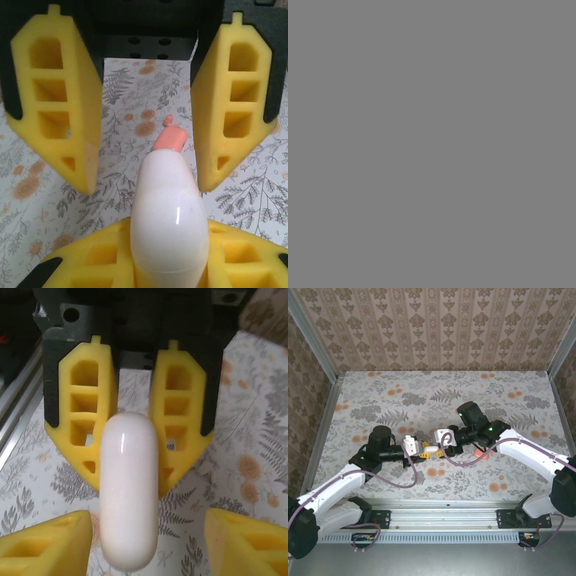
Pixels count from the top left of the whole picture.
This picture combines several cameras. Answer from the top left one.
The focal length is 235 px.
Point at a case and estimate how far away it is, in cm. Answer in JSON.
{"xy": [167, 210], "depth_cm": 5.9}
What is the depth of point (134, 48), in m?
0.127
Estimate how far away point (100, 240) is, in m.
0.069
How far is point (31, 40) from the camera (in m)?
0.074
